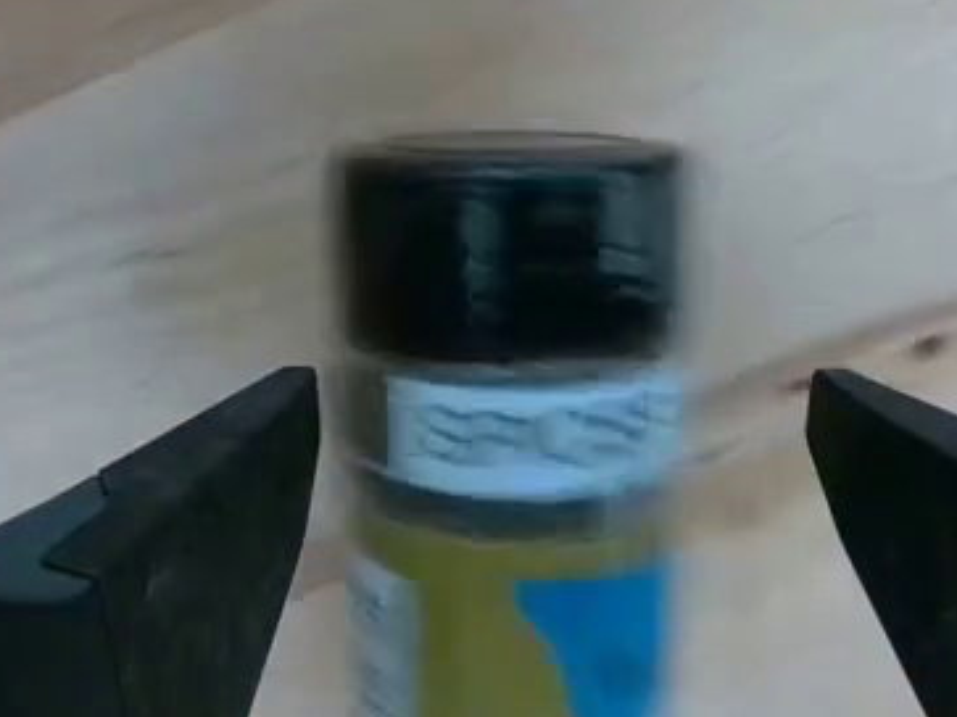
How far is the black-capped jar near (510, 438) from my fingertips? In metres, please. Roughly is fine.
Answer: 0.02 metres
